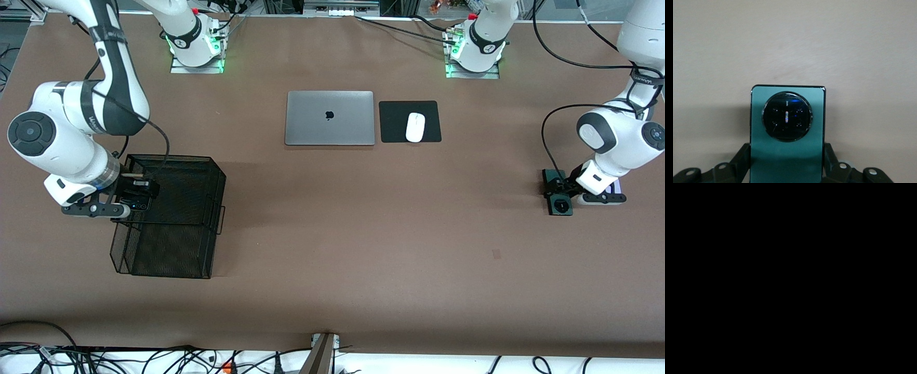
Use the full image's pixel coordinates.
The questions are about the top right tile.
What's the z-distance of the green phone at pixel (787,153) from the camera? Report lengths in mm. 133 mm from the camera.
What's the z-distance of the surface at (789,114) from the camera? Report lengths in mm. 128 mm from the camera.
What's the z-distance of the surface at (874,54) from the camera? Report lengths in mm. 155 mm from the camera.
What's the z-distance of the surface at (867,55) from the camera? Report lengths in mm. 154 mm from the camera.
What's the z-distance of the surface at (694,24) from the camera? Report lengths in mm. 142 mm from the camera.
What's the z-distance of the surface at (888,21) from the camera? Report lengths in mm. 155 mm from the camera.
